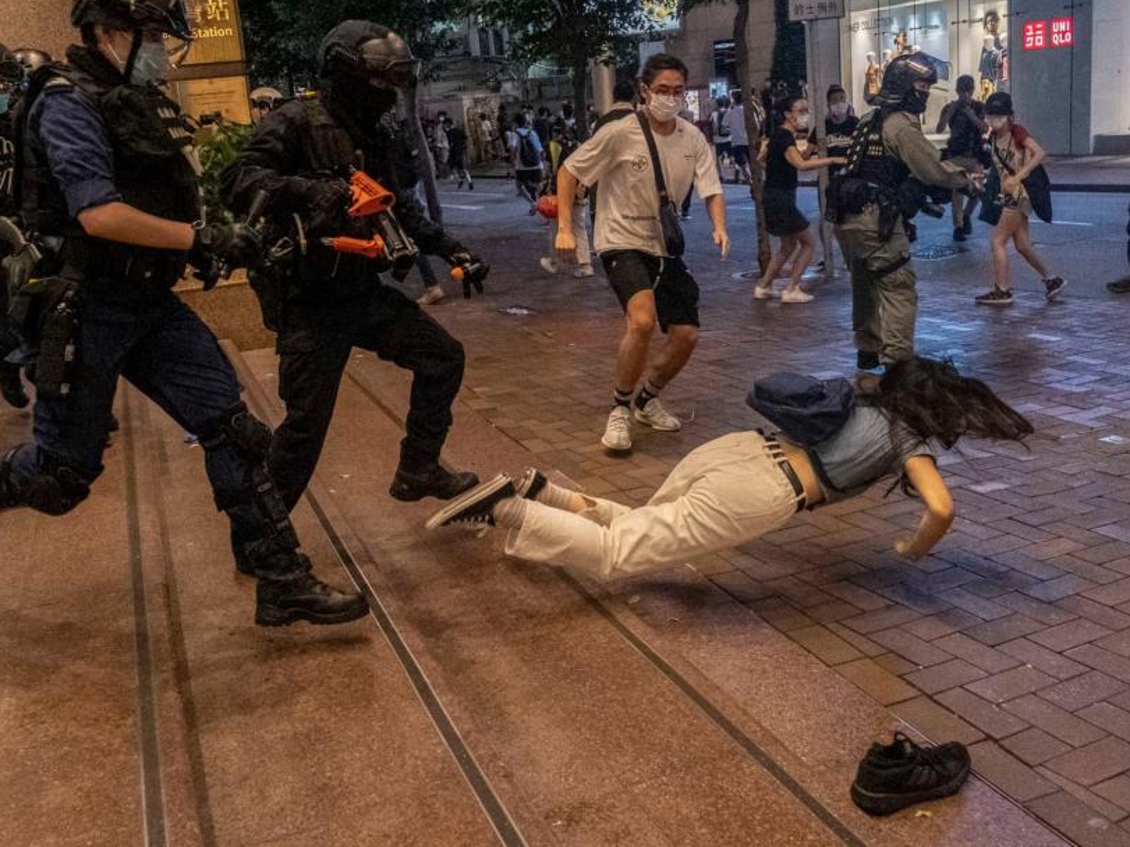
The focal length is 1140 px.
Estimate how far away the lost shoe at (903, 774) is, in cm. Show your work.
Edges: (849, 789), (968, 751)
True span across the view ≈ 29.3 cm
Apparent span = sqrt((968 - 849)^2 + (789 - 751)^2) = 125 px
Distance = focal length * true span / apparent span = 1140 * 29.3 / 125 = 267.2 cm
